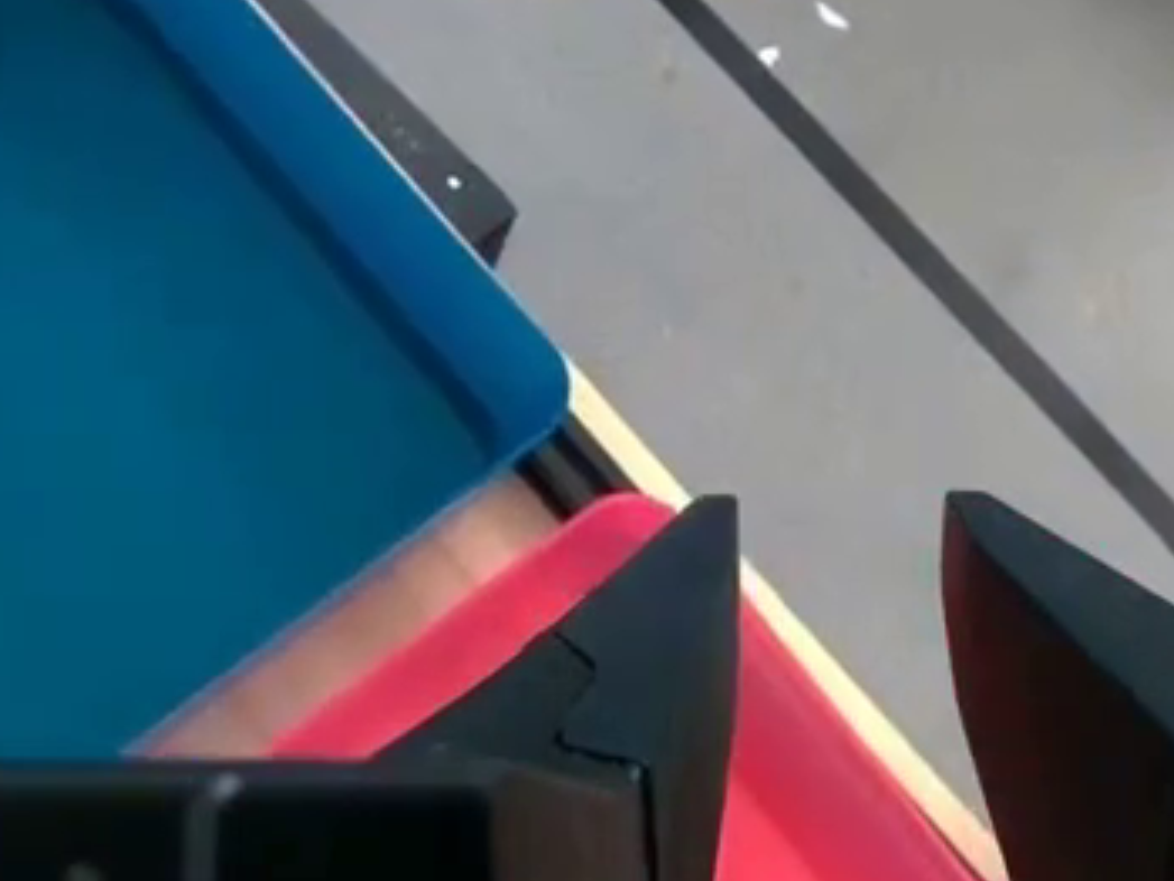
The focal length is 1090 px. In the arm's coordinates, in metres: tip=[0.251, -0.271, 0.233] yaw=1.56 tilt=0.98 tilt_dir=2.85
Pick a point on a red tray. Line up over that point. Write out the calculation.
Red tray: pixel (842, 875)
Spot straight below the gripper: (465, 843)
Offset right in the image ≈ 0.107 m
Offset up in the image ≈ -0.004 m
Image right, in the arm's axes = (cos(yaw), sin(yaw)) = (cos(1.56), sin(1.56)) = (0.011, 1.000)
Image up, in the arm's axes = (-sin(yaw), cos(yaw)) = (-1.000, 0.011)
Move = offset right × image right + offset up × image up = 0.107 × (0.011, 1.000) + (-0.004) × (-1.000, 0.011) = (0.005, 0.107) m
New position = tip + move = (0.251, -0.271) + (0.005, 0.107) = (0.256, -0.164) m
Distance to move = √(0.005² + 0.107²) = 0.107 m
Lined up already (within 0.02 m)? 0.107 ≥ 0.02, so no
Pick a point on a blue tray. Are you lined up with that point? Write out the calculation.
Blue tray: pixel (109, 358)
Spot straight below the gripper: (465, 843)
Offset right in the image ≈ -0.121 m
Offset up in the image ≈ 0.122 m
Image right, in the arm's axes = (cos(yaw), sin(yaw)) = (cos(1.56), sin(1.56)) = (0.011, 1.000)
Image up, in the arm's axes = (-sin(yaw), cos(yaw)) = (-1.000, 0.011)
Move = offset right × image right + offset up × image up = -0.121 × (0.011, 1.000) + 0.122 × (-1.000, 0.011) = (-0.123, -0.120) m
New position = tip + move = (0.251, -0.271) + (-0.123, -0.120) = (0.128, -0.391) m
Distance to move = √((-0.123)² + (-0.120)²) = 0.172 m
Lined up (within 0.02 m)? 0.172 ≥ 0.02, so no
